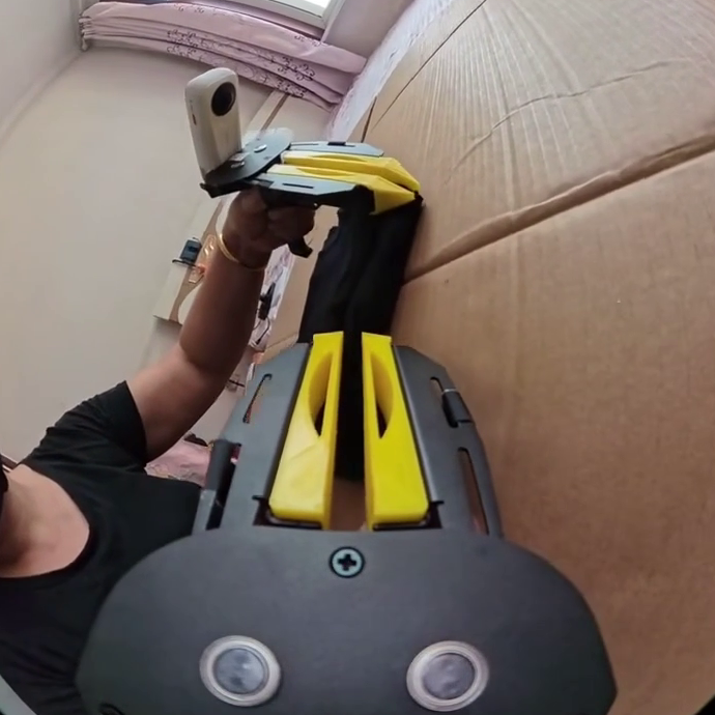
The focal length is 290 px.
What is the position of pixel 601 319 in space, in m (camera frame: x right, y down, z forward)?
(0.121, -0.016, 0.113)

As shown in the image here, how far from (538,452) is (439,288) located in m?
0.158

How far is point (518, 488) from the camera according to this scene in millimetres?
134

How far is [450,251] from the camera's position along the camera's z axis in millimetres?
240

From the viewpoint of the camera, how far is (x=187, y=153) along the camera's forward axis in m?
1.959

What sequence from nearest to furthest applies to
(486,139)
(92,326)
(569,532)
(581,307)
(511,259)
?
(569,532), (581,307), (511,259), (486,139), (92,326)

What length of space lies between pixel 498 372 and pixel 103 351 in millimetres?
2569

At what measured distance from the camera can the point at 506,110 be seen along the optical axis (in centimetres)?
19.6

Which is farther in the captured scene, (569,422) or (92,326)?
(92,326)

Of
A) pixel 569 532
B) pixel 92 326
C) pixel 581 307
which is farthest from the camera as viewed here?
pixel 92 326

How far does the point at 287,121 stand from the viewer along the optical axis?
2.323 metres

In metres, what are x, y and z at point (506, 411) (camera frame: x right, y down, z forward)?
(0.087, 0.032, 0.156)

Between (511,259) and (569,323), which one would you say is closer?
(569,323)

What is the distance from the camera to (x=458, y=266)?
225 mm

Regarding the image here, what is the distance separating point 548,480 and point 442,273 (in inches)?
7.27

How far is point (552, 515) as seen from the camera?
0.112m

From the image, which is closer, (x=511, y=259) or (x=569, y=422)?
(x=569, y=422)

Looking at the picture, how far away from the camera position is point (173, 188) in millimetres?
1930

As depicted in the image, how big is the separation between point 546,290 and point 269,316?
4.988 feet

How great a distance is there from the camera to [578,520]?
9.9 centimetres

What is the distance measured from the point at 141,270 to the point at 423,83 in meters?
2.330

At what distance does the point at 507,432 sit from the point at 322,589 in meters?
0.142

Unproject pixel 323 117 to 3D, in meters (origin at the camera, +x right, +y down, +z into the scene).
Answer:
(-0.346, -2.552, 2.443)
